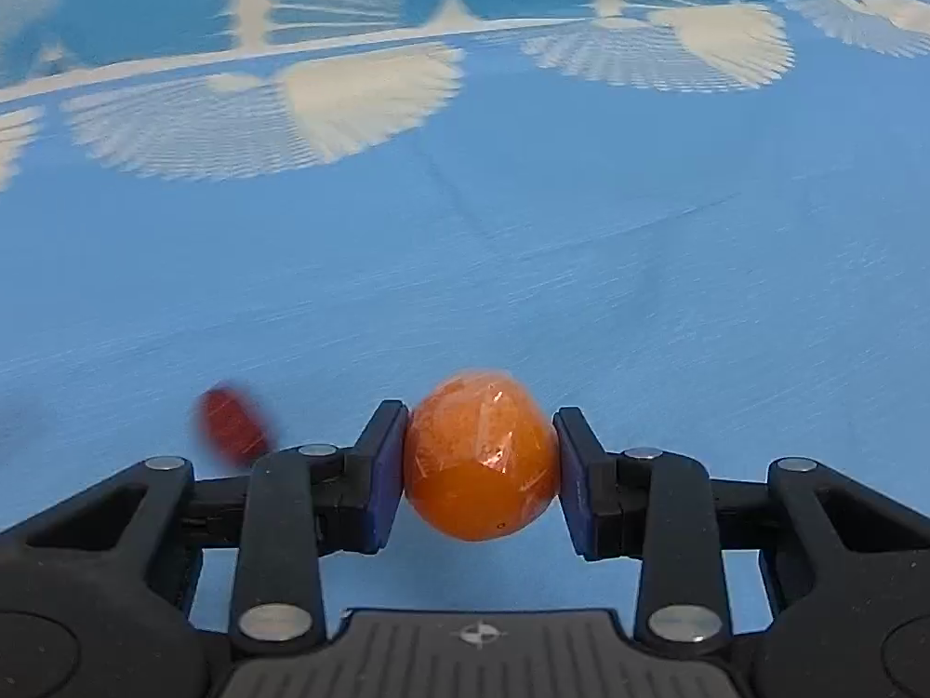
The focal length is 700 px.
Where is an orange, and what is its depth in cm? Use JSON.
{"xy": [480, 447], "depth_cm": 11.9}
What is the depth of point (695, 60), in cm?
49.5
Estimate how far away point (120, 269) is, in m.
0.297
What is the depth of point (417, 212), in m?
0.334
